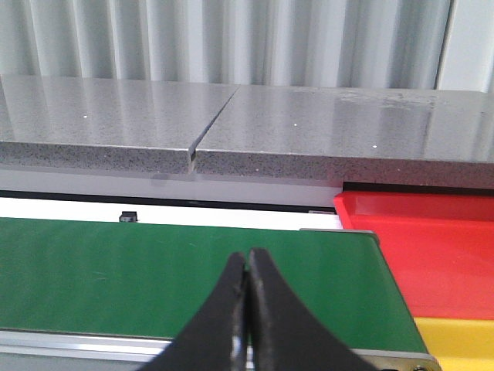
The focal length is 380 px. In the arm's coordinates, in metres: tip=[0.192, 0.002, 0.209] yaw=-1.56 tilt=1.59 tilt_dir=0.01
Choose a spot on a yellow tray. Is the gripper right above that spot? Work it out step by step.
Yellow tray: at (460, 343)
Where the gripper would land: below the image
Gap right in the image ≈ 0.184 m
Gap up in the image ≈ 0.162 m
Image right, in the arm's axes = (cos(yaw), sin(yaw)) = (cos(-1.56), sin(-1.56)) = (0.011, -1.000)
Image up, in the arm's axes = (-sin(yaw), cos(yaw)) = (1.000, 0.011)
Move = gap right × image right + gap up × image up = 0.184 × (0.011, -1.000) + 0.162 × (1.000, 0.011) = (0.164, -0.182) m
Goal = tip + move = (0.192, 0.002) + (0.164, -0.182) = (0.356, -0.180) m
Length of the move = √(0.164² + (-0.182)²) = 0.245 m
Lined up (within 0.02 m)? 0.245 ≥ 0.02, so no
